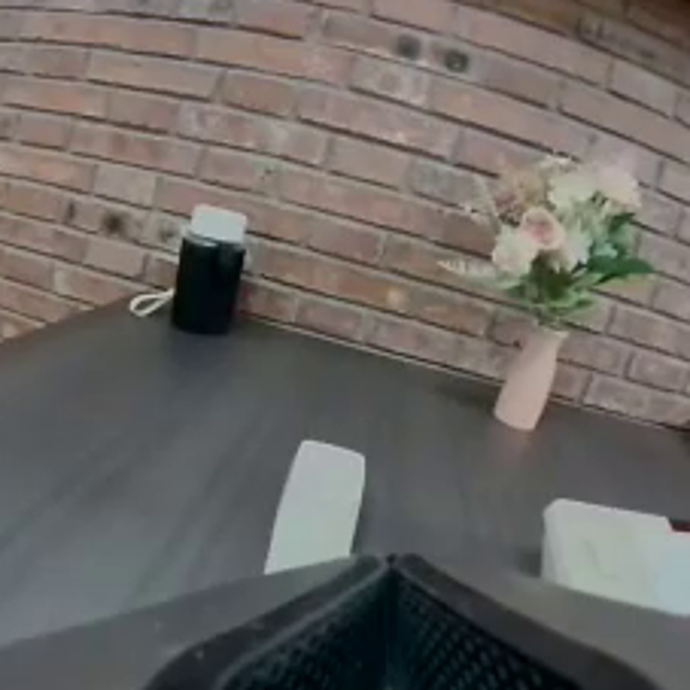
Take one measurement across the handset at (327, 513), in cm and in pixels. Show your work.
Physical size ~ 4.7 cm
Opposite edges: (280, 503), (357, 520)
Apparent size = sqrt((357 - 280)**2 + (520 - 503)**2) = 79 px
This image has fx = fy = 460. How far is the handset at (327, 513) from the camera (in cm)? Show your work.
Depth = focal length * physical size / apparent size = 460 * 4.7 / 79 = 27.4 cm
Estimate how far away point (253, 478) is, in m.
0.323
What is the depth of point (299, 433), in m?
0.405
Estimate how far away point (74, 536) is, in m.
0.217
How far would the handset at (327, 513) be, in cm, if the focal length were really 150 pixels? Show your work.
Depth = focal length * physical size / apparent size = 150 * 4.7 / 79 = 8.9 cm
